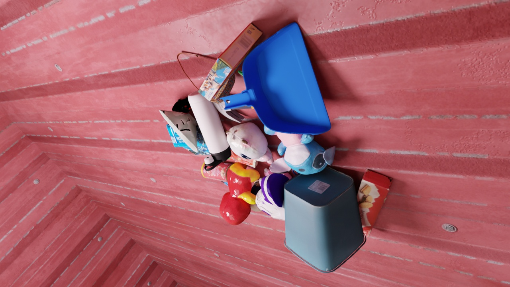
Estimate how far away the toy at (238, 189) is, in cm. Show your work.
Edges: (243, 165), (232, 225)
Physical size across the view ≈ 20.4 cm
Size in pixels = √((243 - 232)² + (225 - 165)²) = 61 px
Focal length ≈ 370 px
Distance = focal length · physical size / size in pixels = 370 · 20.4 / 61 = 123.7 cm
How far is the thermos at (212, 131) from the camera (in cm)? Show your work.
Edges: (196, 92), (214, 167)
Physical size across the view ≈ 23.2 cm
Size in pixels = √((214 - 196)² + (167 - 92)²) = 77 px
Distance = focal length · physical size / size in pixels = 370 · 23.2 / 77 = 111.5 cm
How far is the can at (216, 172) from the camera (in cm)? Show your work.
Edges: (202, 165), (231, 164)
Physical size across the view ≈ 10.7 cm
Size in pixels = √((231 - 202)² + (165 - 164)²) = 29 px
Distance = focal length · physical size / size in pixels = 370 · 10.7 / 29 = 136.5 cm
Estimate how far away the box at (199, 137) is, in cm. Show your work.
Edges: (166, 125), (209, 154)
Physical size across the view ≈ 18.2 cm
Size in pixels = √((209 - 166)² + (154 - 125)²) = 52 px
Distance = focal length · physical size / size in pixels = 370 · 18.2 / 52 = 129.5 cm
